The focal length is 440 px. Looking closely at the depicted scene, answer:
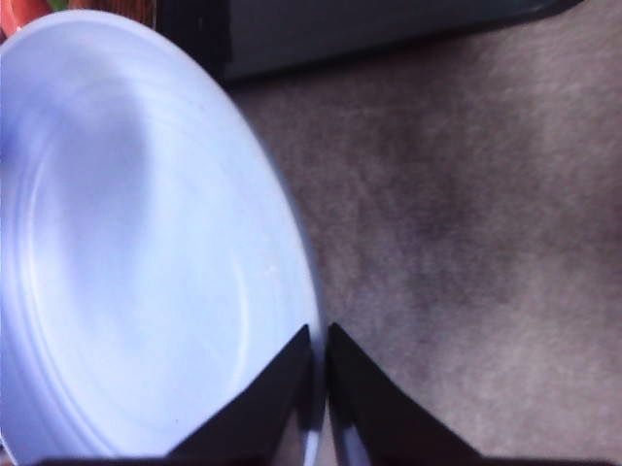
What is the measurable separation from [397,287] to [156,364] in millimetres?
103

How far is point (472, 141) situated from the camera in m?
0.167

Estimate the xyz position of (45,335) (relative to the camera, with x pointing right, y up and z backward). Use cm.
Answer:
(-12.5, -4.7, -20.2)

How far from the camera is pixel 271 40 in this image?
0.764 ft

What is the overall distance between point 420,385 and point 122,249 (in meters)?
0.134

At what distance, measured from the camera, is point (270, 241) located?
0.449 feet

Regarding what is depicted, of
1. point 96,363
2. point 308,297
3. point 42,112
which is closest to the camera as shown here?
point 308,297

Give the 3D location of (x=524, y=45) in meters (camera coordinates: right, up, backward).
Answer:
(0.072, 0.066, -0.155)

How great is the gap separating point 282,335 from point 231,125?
2.58 inches

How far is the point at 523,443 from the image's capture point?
15.6 centimetres

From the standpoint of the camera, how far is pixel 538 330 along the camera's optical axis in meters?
0.152

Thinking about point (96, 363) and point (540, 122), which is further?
point (96, 363)

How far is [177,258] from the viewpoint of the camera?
0.531 ft

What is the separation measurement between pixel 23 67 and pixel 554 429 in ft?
0.724

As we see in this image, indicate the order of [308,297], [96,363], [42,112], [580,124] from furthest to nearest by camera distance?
[96,363]
[42,112]
[580,124]
[308,297]

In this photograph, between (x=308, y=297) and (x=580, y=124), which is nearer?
(x=308, y=297)

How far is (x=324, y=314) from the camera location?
0.106m

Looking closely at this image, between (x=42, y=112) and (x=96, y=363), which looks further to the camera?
(x=96, y=363)

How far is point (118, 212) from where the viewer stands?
0.175 m

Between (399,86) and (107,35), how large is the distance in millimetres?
112

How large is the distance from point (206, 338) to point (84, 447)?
0.277 ft

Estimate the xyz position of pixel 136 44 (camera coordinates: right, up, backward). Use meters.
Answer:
(-0.056, 0.058, -0.135)

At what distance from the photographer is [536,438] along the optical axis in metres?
0.153
